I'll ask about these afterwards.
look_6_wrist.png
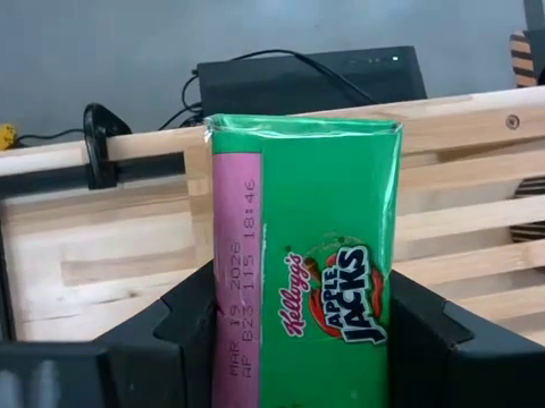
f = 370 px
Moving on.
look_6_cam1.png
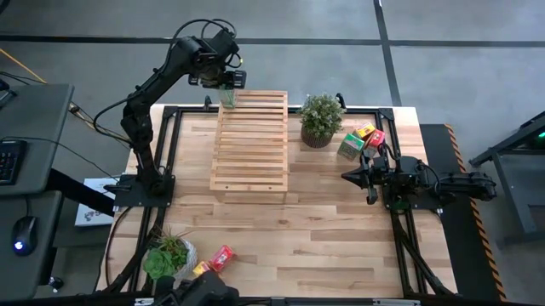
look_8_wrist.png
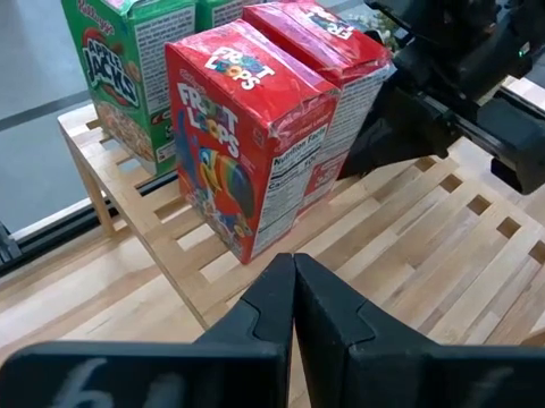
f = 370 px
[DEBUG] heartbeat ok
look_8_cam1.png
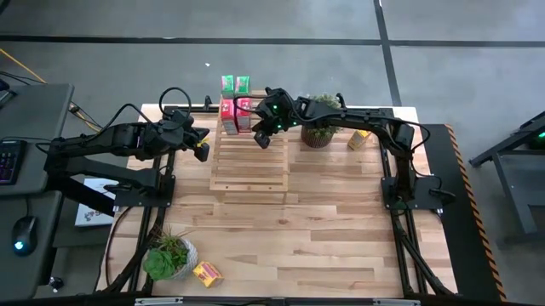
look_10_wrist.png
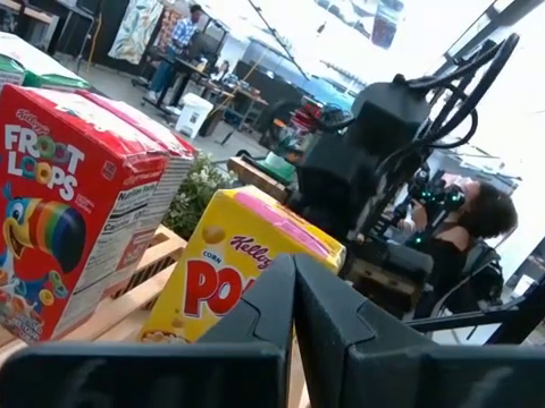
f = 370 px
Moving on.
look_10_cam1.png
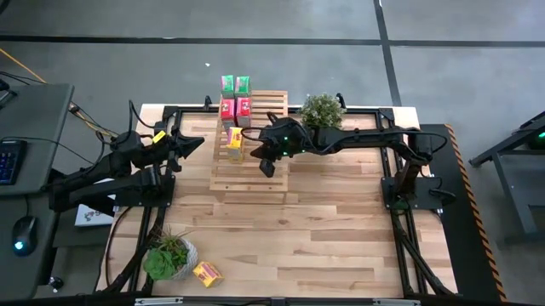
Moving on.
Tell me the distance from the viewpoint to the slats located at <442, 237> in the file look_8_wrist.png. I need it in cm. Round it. 27 cm
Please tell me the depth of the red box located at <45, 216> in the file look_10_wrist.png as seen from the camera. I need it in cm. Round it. 17 cm
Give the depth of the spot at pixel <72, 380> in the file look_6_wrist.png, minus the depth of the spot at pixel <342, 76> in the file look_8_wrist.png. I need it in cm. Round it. -13 cm
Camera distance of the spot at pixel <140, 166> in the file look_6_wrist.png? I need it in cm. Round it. 35 cm
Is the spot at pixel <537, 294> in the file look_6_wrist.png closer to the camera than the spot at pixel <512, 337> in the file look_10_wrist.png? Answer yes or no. yes
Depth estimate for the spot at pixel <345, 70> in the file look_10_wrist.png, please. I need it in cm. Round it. 506 cm
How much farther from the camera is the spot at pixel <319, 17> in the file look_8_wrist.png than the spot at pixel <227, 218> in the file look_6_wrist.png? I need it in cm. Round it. 11 cm
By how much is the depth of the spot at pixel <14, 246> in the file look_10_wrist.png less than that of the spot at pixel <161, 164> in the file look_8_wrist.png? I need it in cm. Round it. 8 cm
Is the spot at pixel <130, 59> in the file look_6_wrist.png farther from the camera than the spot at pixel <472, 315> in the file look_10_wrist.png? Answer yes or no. yes
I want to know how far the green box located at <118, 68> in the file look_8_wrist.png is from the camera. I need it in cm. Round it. 21 cm
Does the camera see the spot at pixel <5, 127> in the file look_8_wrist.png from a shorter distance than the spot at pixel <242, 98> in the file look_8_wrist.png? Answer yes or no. no
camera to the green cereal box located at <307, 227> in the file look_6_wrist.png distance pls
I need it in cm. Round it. 7 cm
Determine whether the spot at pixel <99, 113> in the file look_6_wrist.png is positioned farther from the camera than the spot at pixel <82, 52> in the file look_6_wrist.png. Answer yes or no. no
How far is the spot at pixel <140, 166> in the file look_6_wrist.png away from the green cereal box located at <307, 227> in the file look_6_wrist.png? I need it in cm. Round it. 31 cm
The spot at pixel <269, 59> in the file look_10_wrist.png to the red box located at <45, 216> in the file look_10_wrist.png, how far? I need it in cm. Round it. 546 cm
